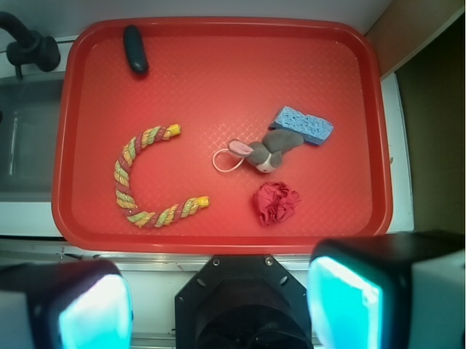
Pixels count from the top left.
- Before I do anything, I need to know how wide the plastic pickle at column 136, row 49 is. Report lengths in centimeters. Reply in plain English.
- The real width of the plastic pickle at column 136, row 49 is roughly 2.5 centimeters.
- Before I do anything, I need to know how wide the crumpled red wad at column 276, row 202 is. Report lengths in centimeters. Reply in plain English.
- The real width of the crumpled red wad at column 276, row 202 is roughly 4.7 centimeters.
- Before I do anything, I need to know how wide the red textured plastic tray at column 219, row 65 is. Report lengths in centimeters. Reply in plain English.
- The real width of the red textured plastic tray at column 219, row 65 is roughly 41.7 centimeters.
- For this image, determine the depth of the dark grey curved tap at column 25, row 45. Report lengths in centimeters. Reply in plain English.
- The dark grey curved tap at column 25, row 45 lies at roughly 27.8 centimeters from the camera.
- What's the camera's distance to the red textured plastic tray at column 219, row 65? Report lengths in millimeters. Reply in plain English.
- In camera coordinates, the red textured plastic tray at column 219, row 65 has a depth of 319 millimeters.
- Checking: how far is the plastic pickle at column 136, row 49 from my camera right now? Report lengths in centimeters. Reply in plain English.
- From where the picture was taken, the plastic pickle at column 136, row 49 is about 30.3 centimeters away.
